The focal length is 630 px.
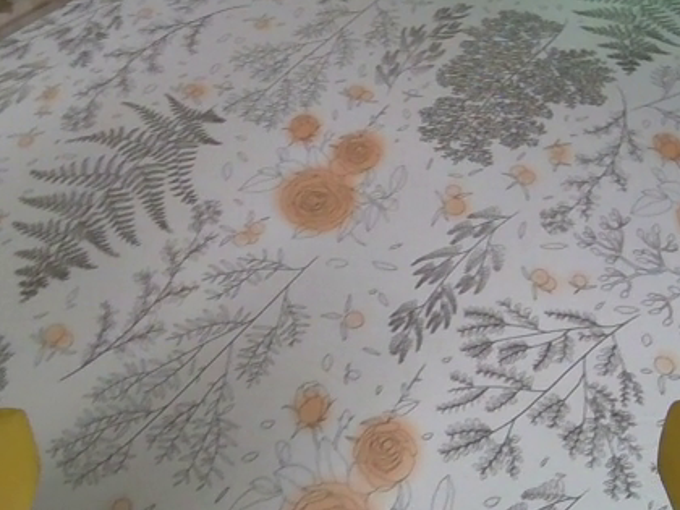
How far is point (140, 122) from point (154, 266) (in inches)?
4.32

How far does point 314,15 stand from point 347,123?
0.111 metres

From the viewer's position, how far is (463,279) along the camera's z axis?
0.328 meters

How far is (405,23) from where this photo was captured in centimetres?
43.9

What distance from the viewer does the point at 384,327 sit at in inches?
12.41

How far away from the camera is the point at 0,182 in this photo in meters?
0.368

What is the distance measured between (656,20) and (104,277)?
15.99 inches

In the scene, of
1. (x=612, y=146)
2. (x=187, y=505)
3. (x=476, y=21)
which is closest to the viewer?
(x=187, y=505)

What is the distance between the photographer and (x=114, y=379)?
0.303 m

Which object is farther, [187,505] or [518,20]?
[518,20]

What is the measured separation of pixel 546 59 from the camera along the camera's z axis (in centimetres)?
41.6

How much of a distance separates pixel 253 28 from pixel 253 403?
27.2 centimetres

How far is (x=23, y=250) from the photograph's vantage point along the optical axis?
343 mm

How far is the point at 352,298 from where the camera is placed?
0.324 m

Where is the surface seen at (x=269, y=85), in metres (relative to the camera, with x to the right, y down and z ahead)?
(-0.046, -0.112, 0.408)

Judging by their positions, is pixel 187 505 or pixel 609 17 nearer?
pixel 187 505

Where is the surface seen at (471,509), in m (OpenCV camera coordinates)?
(0.055, 0.105, 0.271)

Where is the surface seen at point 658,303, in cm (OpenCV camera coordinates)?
(16.0, 2.4, 31.9)

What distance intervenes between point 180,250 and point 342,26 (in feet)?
0.677

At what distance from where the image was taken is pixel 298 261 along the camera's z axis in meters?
0.336

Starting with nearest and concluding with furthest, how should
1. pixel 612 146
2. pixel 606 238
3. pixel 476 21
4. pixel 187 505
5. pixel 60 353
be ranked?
pixel 187 505 < pixel 60 353 < pixel 606 238 < pixel 612 146 < pixel 476 21

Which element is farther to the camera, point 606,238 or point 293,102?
point 293,102

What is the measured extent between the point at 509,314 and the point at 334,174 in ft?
0.415
